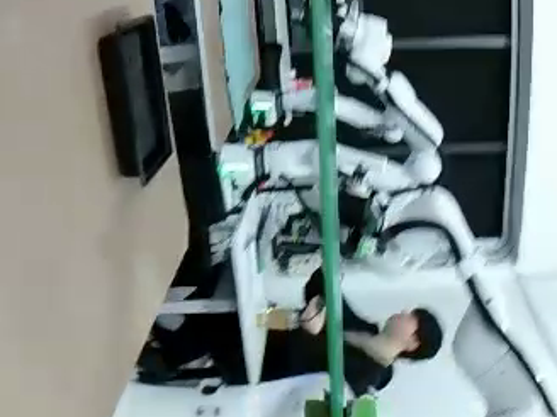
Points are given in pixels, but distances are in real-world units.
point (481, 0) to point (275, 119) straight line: 2.76 m
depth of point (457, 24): 4.68 m
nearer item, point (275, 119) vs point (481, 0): Point (275, 119)
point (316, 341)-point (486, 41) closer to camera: Point (316, 341)
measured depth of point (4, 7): 0.45 m
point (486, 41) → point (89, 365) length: 4.76 m
